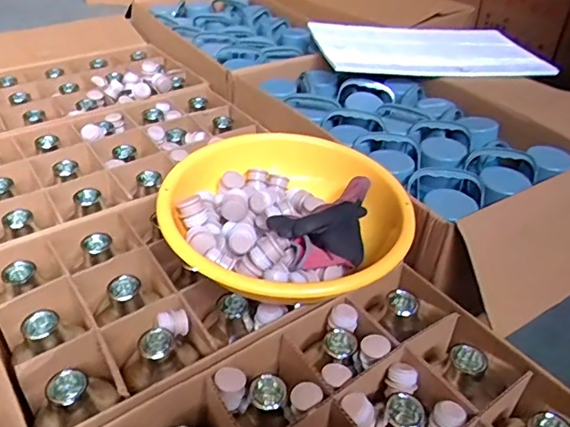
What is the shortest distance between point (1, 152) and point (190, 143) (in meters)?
0.37

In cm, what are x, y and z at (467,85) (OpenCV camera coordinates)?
(44.2, -31.0, 124.0)

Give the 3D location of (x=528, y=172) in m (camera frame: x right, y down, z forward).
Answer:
(0.456, -0.077, 0.955)

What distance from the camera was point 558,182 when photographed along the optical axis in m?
0.87

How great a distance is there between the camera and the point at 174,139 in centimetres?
108.4

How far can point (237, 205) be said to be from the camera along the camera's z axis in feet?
2.56

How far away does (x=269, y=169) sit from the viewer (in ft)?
3.11

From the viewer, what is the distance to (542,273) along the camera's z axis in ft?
3.21

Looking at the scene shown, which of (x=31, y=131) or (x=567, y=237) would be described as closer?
(x=567, y=237)

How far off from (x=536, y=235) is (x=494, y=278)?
0.12 meters

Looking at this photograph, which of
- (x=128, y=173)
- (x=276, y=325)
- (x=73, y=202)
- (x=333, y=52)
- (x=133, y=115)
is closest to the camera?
(x=276, y=325)

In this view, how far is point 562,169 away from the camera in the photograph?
3.174ft

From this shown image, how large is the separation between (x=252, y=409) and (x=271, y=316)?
0.15 meters

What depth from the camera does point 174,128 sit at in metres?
1.09

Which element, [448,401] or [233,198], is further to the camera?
[233,198]

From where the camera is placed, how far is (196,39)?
4.504 ft

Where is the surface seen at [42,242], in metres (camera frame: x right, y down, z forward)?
(-0.389, 0.047, 0.820)

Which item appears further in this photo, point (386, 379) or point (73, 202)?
point (73, 202)

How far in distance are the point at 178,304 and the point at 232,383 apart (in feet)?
0.49

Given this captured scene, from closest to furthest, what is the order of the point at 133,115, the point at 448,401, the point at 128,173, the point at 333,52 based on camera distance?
1. the point at 448,401
2. the point at 128,173
3. the point at 133,115
4. the point at 333,52

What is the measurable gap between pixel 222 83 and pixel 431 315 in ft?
2.50

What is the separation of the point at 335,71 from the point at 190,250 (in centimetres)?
71.3

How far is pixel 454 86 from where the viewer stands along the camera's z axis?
125.8 cm
